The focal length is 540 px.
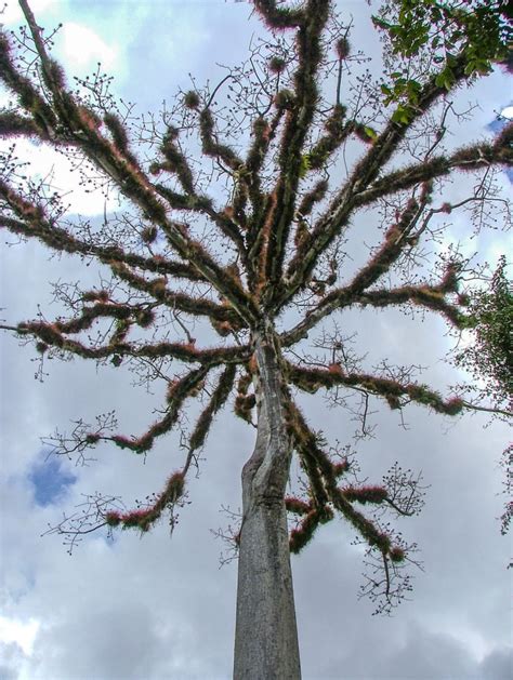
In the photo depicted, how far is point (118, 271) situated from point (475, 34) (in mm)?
7341

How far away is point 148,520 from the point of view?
976 cm

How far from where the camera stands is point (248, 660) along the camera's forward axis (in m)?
4.82

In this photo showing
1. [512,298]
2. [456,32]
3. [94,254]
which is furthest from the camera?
[94,254]

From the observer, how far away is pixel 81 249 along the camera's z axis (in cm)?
968

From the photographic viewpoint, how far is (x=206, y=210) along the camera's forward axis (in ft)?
30.7

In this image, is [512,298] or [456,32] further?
[512,298]

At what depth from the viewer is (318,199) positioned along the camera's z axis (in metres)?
12.0

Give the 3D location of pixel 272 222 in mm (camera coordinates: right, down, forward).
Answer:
(289, -2176, 9938)

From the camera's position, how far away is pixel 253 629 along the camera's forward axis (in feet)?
16.6

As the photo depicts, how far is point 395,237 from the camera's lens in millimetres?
10211

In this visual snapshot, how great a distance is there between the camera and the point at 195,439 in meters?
10.9

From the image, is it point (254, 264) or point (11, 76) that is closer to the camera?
point (11, 76)

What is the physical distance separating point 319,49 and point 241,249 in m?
3.64

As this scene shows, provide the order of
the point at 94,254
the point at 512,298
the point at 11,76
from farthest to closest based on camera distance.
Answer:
the point at 94,254, the point at 512,298, the point at 11,76

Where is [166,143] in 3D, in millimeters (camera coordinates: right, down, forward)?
(-1550, -3379, 9242)

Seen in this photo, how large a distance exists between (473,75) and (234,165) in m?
5.09

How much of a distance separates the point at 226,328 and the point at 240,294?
207 centimetres

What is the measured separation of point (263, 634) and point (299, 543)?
18.4 feet

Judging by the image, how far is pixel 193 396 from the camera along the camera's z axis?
36.5ft

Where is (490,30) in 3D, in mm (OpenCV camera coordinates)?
(2113, -2792, 4859)

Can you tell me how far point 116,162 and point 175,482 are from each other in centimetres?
581
